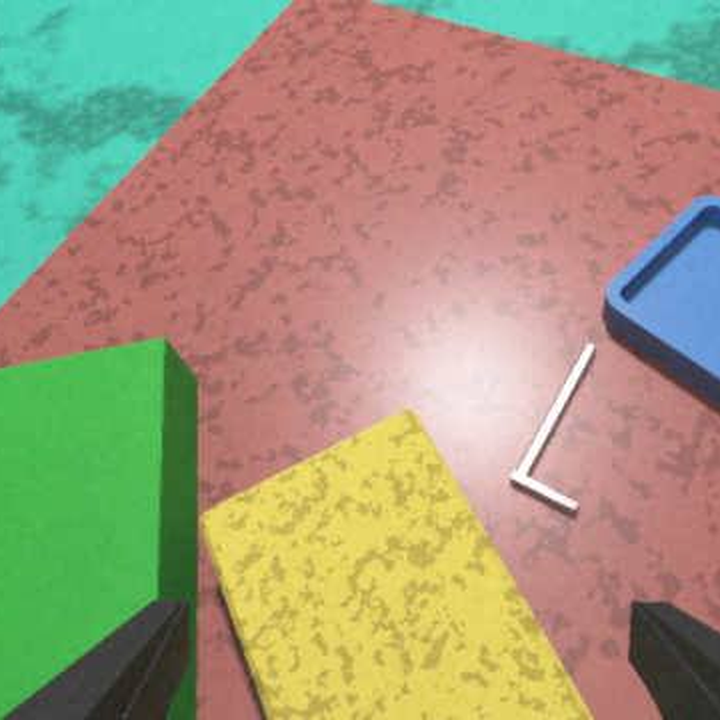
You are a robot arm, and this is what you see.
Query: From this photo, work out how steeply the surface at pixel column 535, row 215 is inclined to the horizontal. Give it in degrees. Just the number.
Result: 0
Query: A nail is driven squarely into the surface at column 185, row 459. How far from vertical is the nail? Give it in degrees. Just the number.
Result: 90
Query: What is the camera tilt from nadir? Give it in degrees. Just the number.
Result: 31
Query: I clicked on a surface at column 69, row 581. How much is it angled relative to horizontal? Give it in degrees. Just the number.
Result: 0
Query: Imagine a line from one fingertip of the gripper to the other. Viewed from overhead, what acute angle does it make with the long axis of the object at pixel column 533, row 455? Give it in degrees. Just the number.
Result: 58
